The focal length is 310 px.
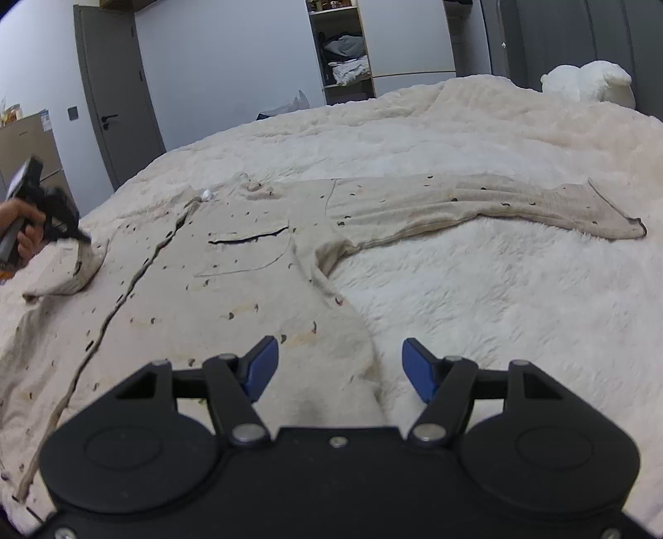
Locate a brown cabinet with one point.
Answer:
(25, 149)

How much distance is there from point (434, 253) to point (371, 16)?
6.776 feet

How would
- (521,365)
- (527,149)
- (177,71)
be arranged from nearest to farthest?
1. (521,365)
2. (527,149)
3. (177,71)

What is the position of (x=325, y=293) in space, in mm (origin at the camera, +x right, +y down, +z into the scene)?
(-12, 15, 257)

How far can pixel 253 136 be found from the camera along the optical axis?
1.126 metres

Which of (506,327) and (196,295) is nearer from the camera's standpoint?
(506,327)

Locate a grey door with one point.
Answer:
[116, 108]

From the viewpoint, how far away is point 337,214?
37.8 cm

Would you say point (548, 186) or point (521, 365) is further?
point (548, 186)

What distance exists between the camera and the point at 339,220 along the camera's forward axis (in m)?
0.365

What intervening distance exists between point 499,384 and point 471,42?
8.203ft

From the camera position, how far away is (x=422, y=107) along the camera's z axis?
3.439 ft

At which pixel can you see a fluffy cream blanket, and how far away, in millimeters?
[497,311], 210 millimeters

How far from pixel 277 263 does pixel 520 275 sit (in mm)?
234

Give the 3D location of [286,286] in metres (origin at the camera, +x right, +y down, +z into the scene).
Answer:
(-0.047, 0.010, 0.272)

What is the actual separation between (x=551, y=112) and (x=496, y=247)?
0.643 metres

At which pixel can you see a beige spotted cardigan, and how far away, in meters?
(249,290), 0.282 meters

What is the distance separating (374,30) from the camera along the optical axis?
5.065 ft

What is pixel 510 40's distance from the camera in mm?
988

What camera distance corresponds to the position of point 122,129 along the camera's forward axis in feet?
6.228

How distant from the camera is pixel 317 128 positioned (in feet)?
3.461

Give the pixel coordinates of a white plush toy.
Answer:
[589,81]
